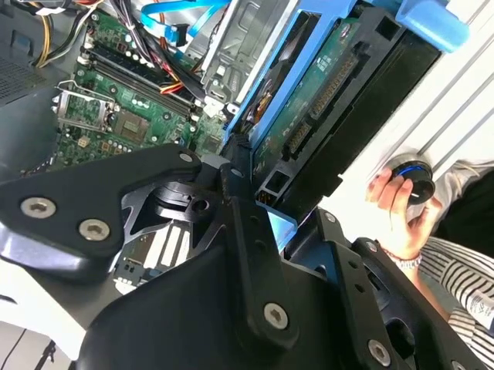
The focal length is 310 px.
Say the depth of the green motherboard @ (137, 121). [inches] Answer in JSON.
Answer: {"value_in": 16.6}
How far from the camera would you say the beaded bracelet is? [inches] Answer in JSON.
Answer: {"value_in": 19.6}
